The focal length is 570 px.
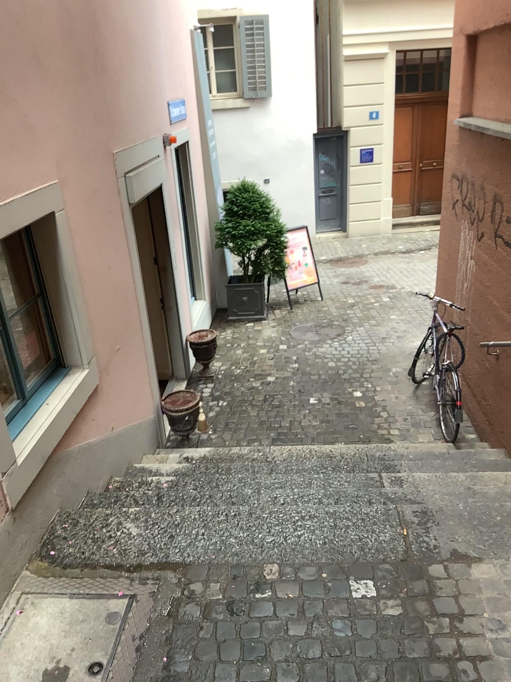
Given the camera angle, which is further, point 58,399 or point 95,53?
point 95,53

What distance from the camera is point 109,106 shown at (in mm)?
4039

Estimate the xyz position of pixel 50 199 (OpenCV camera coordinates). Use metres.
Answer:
(-1.01, -0.66, 2.83)

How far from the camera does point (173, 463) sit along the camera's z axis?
4105 millimetres

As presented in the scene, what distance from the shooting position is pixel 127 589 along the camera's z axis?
7.99ft

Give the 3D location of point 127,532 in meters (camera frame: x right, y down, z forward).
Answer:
(-0.61, 0.97, 2.76)

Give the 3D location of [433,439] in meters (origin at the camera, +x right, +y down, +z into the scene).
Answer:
(1.43, 0.84, 4.53)

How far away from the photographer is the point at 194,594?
2.38m

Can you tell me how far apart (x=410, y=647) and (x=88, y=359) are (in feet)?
7.47

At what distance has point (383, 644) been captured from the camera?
2.09m

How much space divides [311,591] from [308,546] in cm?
26

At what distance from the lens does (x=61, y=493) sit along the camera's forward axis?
298cm

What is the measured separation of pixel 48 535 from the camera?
2773 mm

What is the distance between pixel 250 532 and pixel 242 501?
47 cm

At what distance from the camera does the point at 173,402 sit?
493 cm

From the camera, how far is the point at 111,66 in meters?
4.14

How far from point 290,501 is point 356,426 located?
1.87 meters

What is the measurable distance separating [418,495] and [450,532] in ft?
1.26

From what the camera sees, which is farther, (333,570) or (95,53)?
(95,53)

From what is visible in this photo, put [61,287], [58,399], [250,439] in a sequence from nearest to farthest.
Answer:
[58,399]
[61,287]
[250,439]

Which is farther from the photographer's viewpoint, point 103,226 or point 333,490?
point 103,226

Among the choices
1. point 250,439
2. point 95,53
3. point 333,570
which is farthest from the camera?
point 250,439

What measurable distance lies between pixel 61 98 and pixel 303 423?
317 cm
